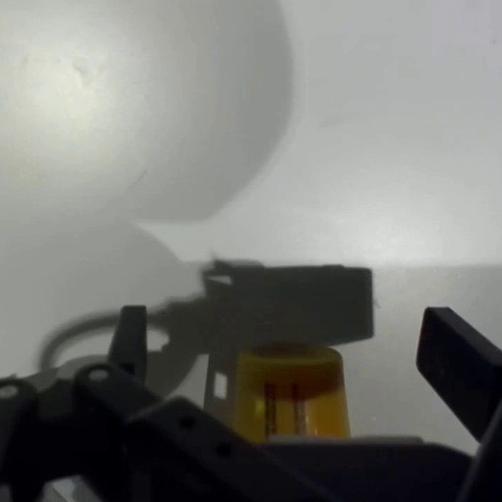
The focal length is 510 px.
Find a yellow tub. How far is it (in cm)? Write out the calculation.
Position in the image: (291, 394)
Edge pixels: (235, 395), (345, 389)
Span in pixels = sqrt((345 - 235)^2 + (395 - 389)^2) = 110 px
True span ≈ 3.8 cm
Distance from the camera = focal length * true span / span in pixels = 510 * 3.8 / 110 = 17.6 cm
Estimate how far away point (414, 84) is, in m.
0.20
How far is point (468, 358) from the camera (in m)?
0.13
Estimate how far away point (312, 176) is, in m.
0.20
